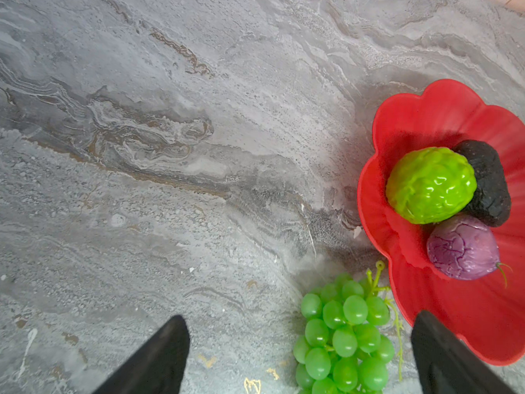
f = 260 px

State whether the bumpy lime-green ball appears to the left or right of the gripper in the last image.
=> right
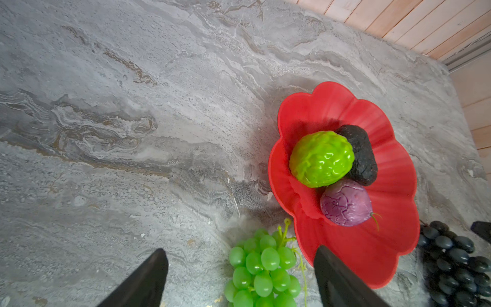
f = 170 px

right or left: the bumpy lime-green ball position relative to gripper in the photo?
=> right
